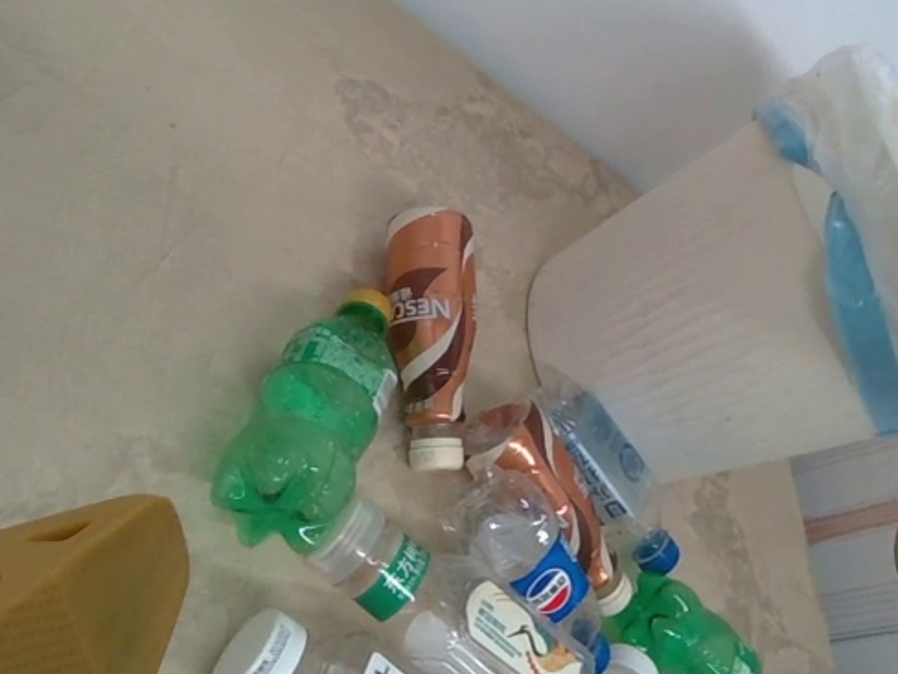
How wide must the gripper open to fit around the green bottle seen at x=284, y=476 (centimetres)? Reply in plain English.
The span of the green bottle seen at x=284, y=476 from edge to edge is 5.7 centimeters.
